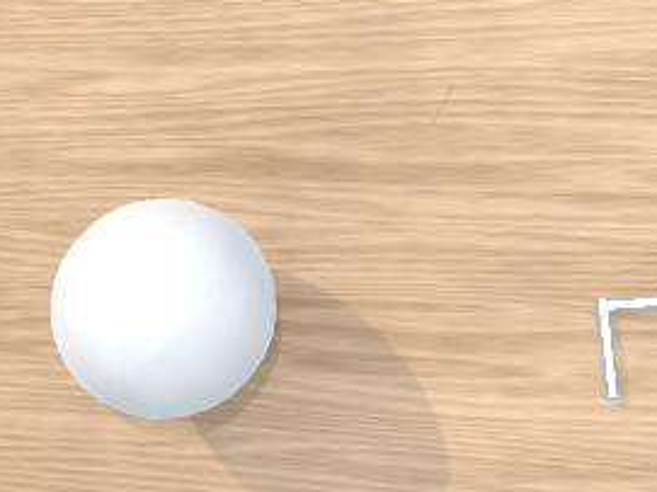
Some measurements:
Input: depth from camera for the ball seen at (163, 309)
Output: 0.199m
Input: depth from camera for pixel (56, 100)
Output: 0.275m
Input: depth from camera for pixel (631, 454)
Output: 0.221m
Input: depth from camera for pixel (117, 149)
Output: 0.268m
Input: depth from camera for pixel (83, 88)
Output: 0.273m
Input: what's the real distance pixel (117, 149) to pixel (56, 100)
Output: 0.027m
